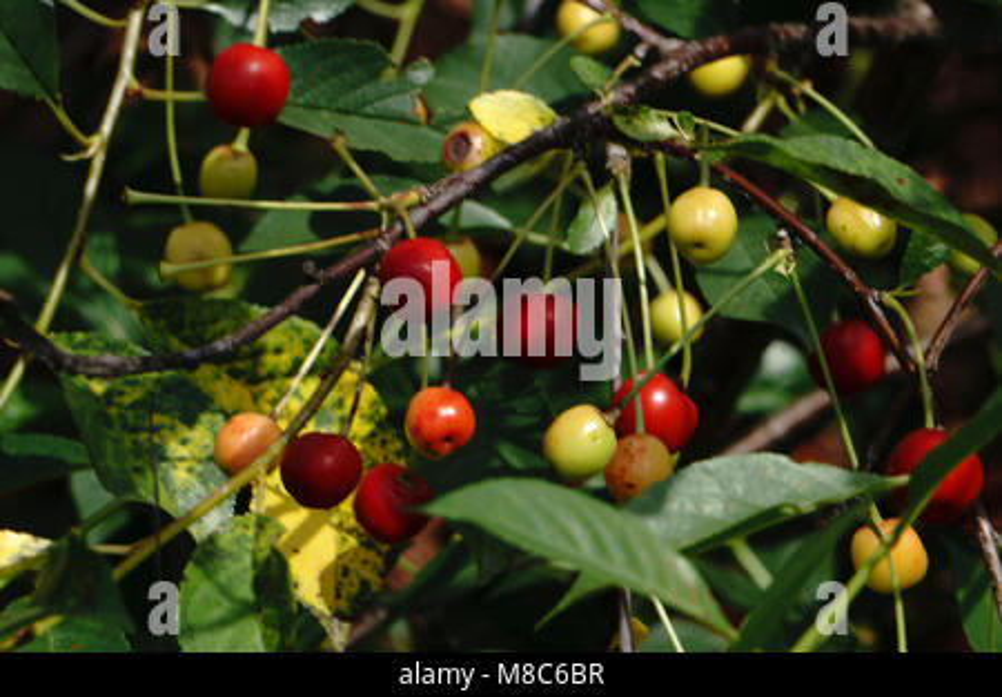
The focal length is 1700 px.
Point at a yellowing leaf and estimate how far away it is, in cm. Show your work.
Location: (511, 114)
Opposite edges: (470, 110), (553, 119)
Apparent size = √((553 − 470)² + (119 − 110)²) = 83 px
Actual size ≈ 1.1 cm
Distance = focal length × actual size / apparent size = 1700 × 1.1 / 83 = 22.5 cm
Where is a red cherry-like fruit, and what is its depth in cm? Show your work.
Location: (949, 486)
Opposite edges: (900, 442), (967, 506)
Apparent size = √((967 − 900)² + (506 − 442)²) = 93 px
Actual size ≈ 1.1 cm
Distance = focal length × actual size / apparent size = 1700 × 1.1 / 93 = 20.1 cm
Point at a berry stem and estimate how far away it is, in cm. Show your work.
Location: (675, 272)
Opposite edges: (660, 152), (686, 386)
Apparent size = √((686 − 660)² + (386 − 152)²) = 235 px
Actual size ≈ 3.0 cm
Distance = focal length × actual size / apparent size = 1700 × 3.0 / 235 = 21.7 cm
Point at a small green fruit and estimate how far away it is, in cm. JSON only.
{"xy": [580, 444], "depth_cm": 20.9}
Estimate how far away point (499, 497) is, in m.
0.17
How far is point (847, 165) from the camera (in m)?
0.19
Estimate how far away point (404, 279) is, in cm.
20.2
